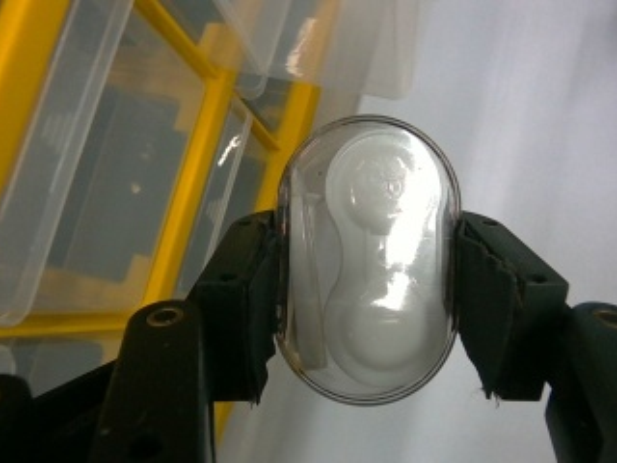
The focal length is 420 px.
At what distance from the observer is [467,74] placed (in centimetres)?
29.8

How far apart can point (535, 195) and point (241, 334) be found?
10.31 inches

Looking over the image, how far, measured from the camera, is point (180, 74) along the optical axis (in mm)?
186

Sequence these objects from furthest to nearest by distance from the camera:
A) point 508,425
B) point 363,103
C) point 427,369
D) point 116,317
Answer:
point 363,103, point 508,425, point 116,317, point 427,369

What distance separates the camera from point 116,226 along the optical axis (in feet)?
0.57

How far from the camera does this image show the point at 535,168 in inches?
10.85

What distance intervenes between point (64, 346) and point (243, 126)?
130mm

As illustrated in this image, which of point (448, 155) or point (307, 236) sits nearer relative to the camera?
point (307, 236)

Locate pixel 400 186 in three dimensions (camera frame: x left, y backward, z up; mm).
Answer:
(-18, -80, 9)

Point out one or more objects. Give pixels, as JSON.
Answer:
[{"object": "clear oval capsule", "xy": [369, 257]}]

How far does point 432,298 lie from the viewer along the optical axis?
7.8cm

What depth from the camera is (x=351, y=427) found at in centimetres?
27.3

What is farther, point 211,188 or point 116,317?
point 211,188

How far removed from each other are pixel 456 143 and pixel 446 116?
0.02 metres

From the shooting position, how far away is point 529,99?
285 mm

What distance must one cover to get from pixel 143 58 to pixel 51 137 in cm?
5.6

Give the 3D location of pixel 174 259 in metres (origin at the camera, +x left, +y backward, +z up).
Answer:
(0.062, -0.197, -0.013)

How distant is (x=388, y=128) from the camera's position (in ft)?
0.27
